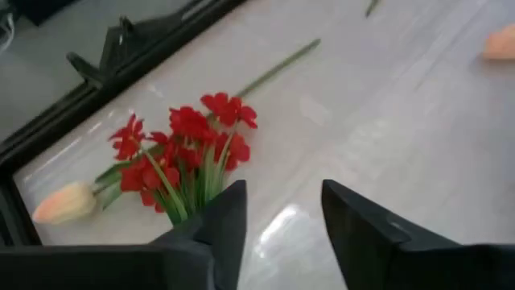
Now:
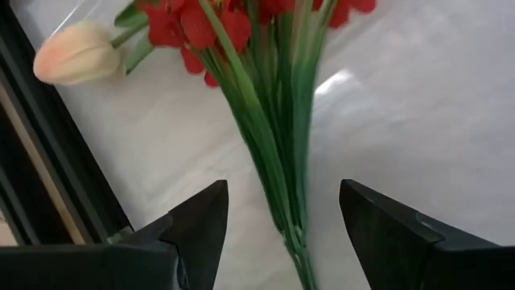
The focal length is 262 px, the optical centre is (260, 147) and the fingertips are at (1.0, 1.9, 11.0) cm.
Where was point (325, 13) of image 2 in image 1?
[222, 163]
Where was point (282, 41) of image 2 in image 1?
[199, 179]
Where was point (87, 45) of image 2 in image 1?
[77, 195]
